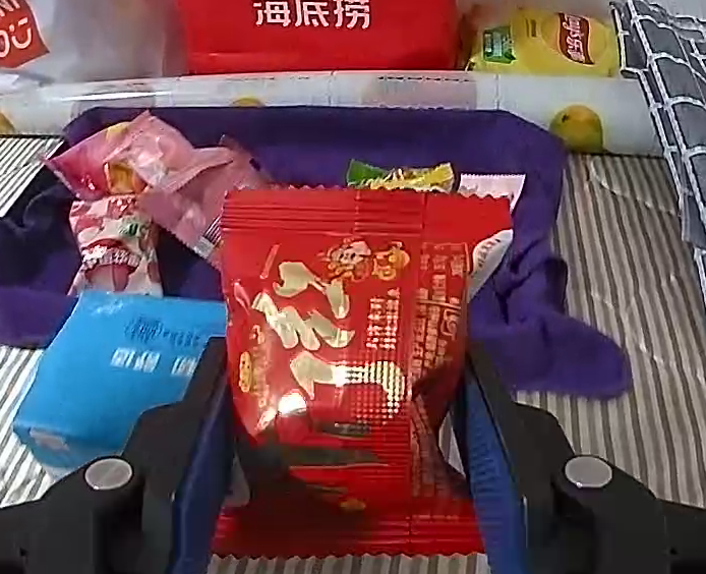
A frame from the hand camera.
The depth of pixel (567, 207) is 410 mm.
Seen from the camera, pixel (291, 236) lies at a depth of 112 mm.
Looking through the camera, pixel (285, 267) is about 109 mm away.
Of pixel (350, 149) and pixel (135, 466), the lower depth value goes to pixel (135, 466).
Relative to the camera, pixel (13, 273) sits at a depth of 363 mm.
Pixel (135, 466) lies at a distance from pixel (13, 273) of about 338 mm.
Looking through the camera, pixel (607, 52) is about 486 mm away.
